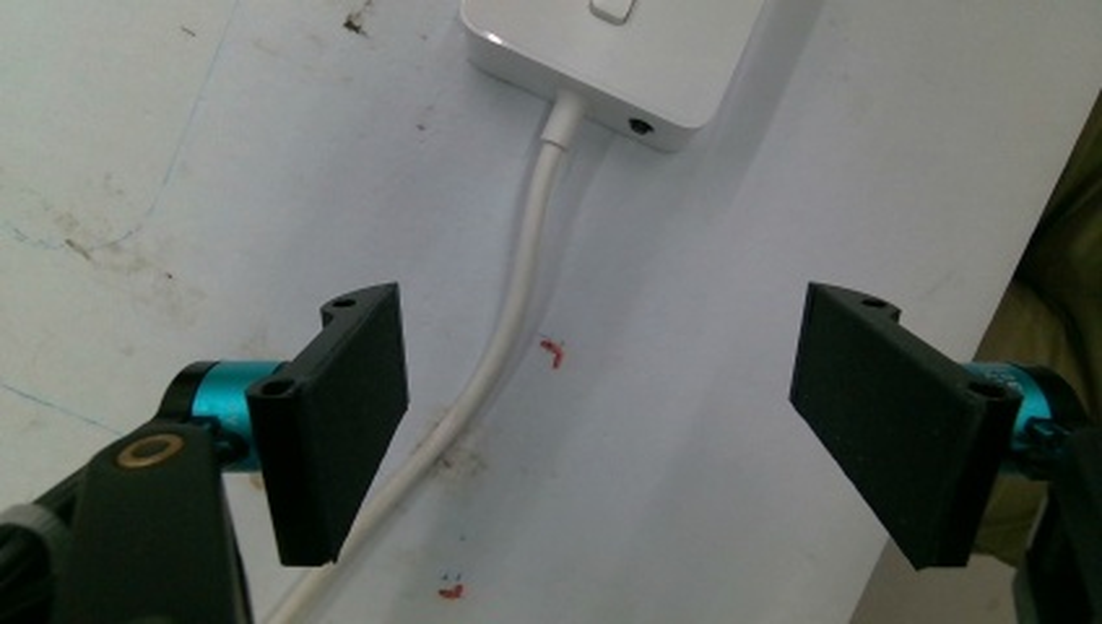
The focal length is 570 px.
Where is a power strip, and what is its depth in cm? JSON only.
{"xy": [645, 55], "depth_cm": 17.3}
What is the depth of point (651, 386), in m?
0.207
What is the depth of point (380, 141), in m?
0.201
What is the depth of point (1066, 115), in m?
0.207
